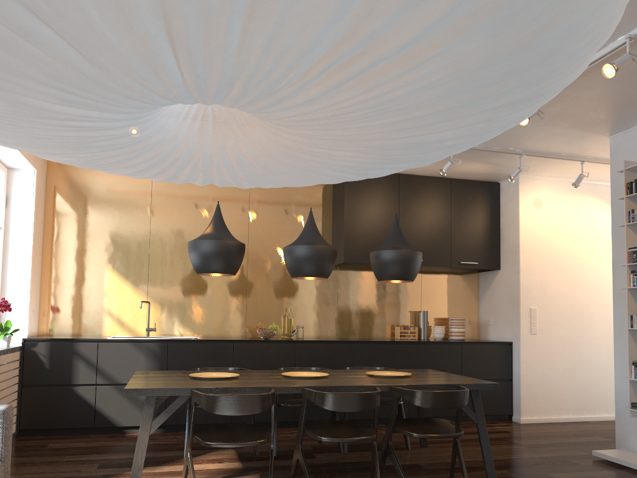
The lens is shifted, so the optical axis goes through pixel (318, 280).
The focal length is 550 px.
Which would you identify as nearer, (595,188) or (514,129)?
(514,129)

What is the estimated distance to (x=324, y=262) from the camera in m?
4.01

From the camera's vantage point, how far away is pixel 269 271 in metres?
6.30

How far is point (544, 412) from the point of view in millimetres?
6142

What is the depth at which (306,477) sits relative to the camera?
338 cm

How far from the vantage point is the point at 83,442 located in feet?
15.7

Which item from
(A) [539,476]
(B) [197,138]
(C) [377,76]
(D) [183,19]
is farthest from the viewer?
(A) [539,476]

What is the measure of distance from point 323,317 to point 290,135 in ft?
17.7

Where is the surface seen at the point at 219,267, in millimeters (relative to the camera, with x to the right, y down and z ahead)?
(-690, -91, 3828)

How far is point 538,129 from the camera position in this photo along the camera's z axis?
15.8ft

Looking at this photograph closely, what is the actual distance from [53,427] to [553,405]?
5183 millimetres

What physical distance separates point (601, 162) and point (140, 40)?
19.4 ft

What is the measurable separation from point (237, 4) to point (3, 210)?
210 inches

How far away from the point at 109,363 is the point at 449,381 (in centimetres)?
314

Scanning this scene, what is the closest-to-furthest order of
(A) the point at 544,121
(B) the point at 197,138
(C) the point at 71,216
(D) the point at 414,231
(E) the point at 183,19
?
1. (E) the point at 183,19
2. (B) the point at 197,138
3. (A) the point at 544,121
4. (C) the point at 71,216
5. (D) the point at 414,231

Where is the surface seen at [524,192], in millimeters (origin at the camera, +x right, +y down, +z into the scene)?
(2339, -998, 6257)

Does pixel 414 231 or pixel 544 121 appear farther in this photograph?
pixel 414 231

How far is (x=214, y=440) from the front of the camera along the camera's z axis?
320 cm

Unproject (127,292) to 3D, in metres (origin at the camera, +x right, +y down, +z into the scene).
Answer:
(-2.04, 0.13, 5.89)

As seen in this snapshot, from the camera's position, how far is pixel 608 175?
6.22 meters

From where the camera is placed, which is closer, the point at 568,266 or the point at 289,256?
the point at 289,256

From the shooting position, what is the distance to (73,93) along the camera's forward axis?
2.78 ft

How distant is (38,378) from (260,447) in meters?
2.13
